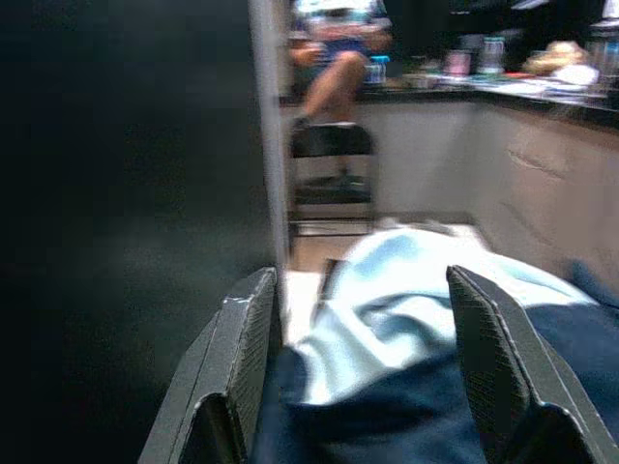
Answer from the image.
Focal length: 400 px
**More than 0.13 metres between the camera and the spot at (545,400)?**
No

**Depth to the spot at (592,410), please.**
0.065 metres

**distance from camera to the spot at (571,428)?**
0.063 metres

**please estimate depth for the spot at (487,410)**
0.081 metres

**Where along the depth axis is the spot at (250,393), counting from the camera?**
0.081 metres

